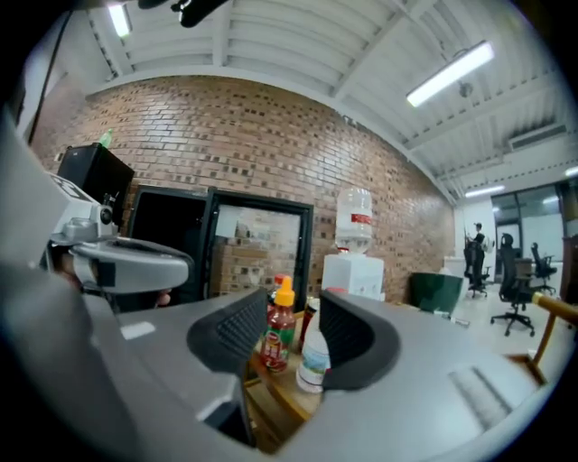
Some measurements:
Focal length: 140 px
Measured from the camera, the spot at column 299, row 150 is 1.049 m away.
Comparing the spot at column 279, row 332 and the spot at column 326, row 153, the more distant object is the spot at column 326, row 153.
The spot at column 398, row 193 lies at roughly 1.447 m from the camera.
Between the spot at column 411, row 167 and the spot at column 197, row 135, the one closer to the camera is the spot at column 197, row 135.
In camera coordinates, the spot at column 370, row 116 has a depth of 1.559 m.
